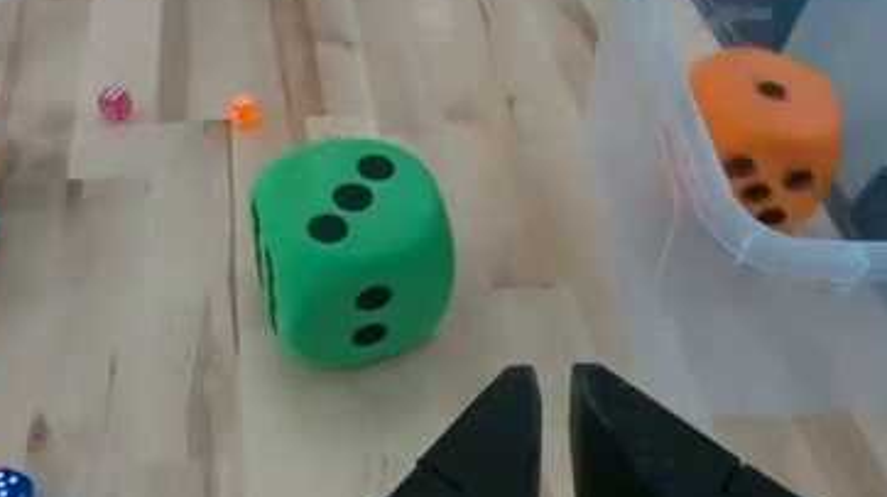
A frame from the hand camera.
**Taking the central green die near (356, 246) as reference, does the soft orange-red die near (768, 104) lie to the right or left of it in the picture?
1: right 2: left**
1: right

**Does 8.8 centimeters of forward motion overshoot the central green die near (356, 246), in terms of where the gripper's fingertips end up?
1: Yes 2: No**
2: No

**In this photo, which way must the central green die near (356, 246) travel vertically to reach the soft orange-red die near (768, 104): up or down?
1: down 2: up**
2: up

